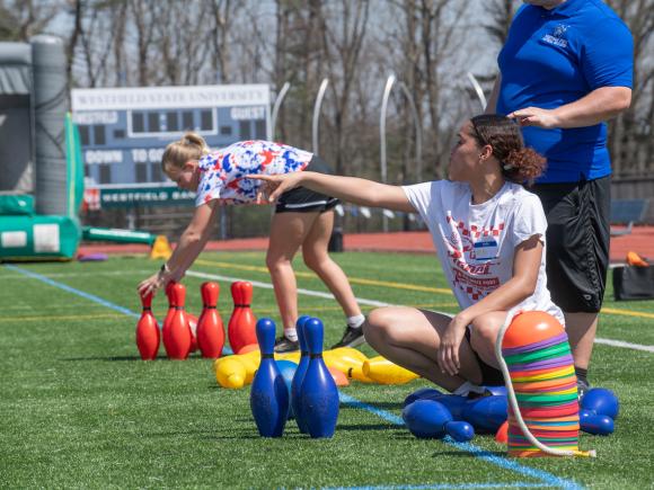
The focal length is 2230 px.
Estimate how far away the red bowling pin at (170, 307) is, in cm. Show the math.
Edges: (167, 284), (164, 330)
Real size ≈ 30.5 cm
Size in the image = √((167 − 164)² + (330 − 284)²) = 46 px
Distance = focal length × real size / size in the image = 2230 × 30.5 / 46 = 1478.6 cm
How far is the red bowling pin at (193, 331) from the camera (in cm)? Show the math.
Edges: (190, 313), (194, 351)
Real size ≈ 26.4 cm
Size in the image = √((194 − 190)² + (351 − 313)²) = 38 px
Distance = focal length × real size / size in the image = 2230 × 26.4 / 38 = 1549.3 cm
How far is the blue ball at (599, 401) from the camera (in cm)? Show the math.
Edges: (581, 396), (619, 409)
Real size ≈ 15.3 cm
Size in the image = √((619 − 581)² + (409 − 396)²) = 40 px
Distance = focal length × real size / size in the image = 2230 × 15.3 / 40 = 853.0 cm
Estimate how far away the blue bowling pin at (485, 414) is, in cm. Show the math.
Edges: (462, 414), (507, 414)
Real size ≈ 17.1 cm
Size in the image = 507 − 462 = 45 px
Distance = focal length × real size / size in the image = 2230 × 17.1 / 45 = 847.4 cm
